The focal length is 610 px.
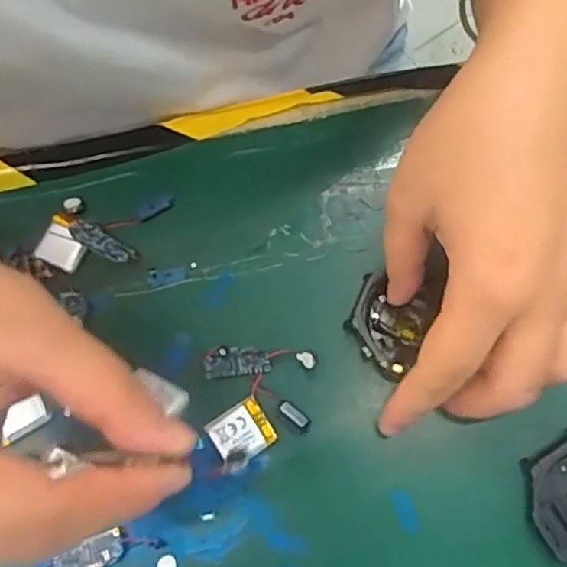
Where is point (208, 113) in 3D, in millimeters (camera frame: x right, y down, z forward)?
(-35, -83, 301)

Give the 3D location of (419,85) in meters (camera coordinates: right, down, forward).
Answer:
(0.068, -0.098, 0.293)

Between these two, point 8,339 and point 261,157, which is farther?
point 261,157

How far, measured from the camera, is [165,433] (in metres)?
0.189

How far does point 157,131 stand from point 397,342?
156 millimetres

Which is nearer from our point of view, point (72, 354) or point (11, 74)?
point (72, 354)

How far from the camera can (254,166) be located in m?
0.298

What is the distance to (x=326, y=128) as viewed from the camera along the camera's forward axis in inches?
11.74

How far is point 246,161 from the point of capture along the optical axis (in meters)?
0.296

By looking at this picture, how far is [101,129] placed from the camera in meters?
0.308

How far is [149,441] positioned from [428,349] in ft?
0.321

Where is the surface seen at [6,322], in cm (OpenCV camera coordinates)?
(-7.7, 1.1, 18.4)

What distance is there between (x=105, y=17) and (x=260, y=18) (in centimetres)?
6.4

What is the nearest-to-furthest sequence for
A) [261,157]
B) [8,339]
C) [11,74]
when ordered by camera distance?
[8,339]
[11,74]
[261,157]

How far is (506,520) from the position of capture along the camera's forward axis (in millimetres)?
248

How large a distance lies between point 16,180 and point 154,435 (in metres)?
0.175

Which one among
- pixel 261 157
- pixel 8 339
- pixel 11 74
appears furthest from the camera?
pixel 261 157

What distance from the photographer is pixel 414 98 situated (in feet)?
0.968

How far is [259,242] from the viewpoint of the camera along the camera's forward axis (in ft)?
1.003

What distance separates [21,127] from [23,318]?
138 millimetres

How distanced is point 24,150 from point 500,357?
24.0 centimetres

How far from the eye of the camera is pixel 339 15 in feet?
1.104
